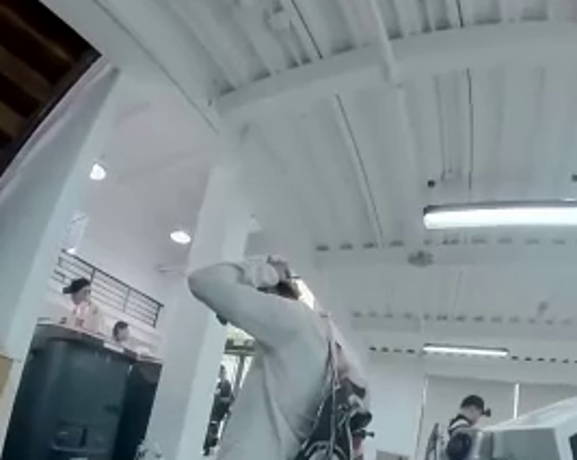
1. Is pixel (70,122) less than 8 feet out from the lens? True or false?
True.
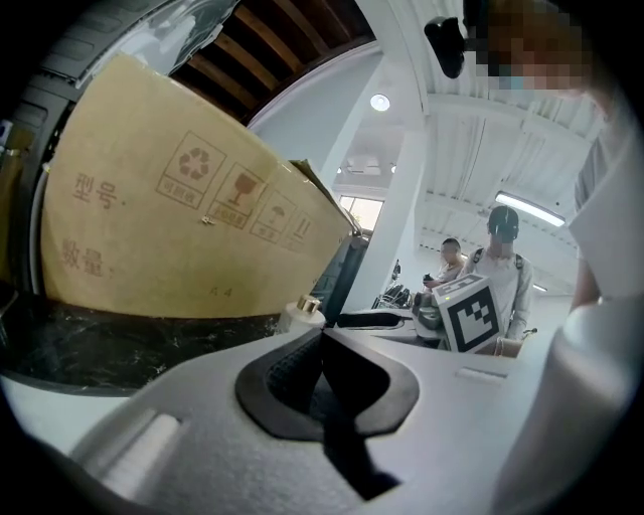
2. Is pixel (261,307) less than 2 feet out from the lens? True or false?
True.
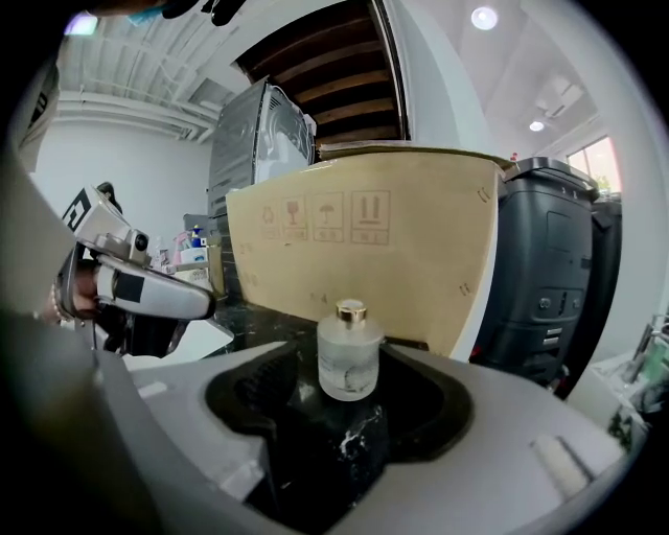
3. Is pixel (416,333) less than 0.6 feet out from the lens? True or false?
False.
